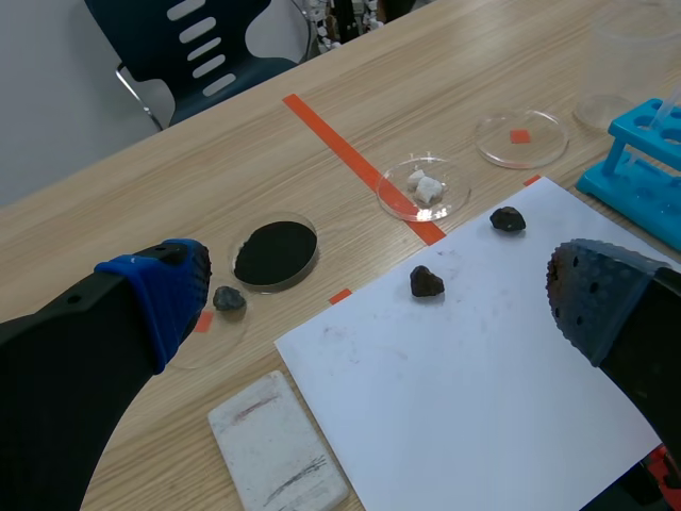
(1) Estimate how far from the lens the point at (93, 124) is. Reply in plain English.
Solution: Along the camera's viewing axis, the point at (93, 124) is 1055 mm out.
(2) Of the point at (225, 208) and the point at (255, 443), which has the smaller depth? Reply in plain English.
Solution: The point at (225, 208) and the point at (255, 443) differ in depth, and the closer of them is the point at (255, 443).
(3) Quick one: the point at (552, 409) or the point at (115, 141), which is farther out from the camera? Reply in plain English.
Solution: Of the point at (115, 141) and the point at (552, 409), the one with the larger depth is the point at (115, 141).
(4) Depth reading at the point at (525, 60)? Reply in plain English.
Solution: The point at (525, 60) lies at roughly 527 mm from the camera.
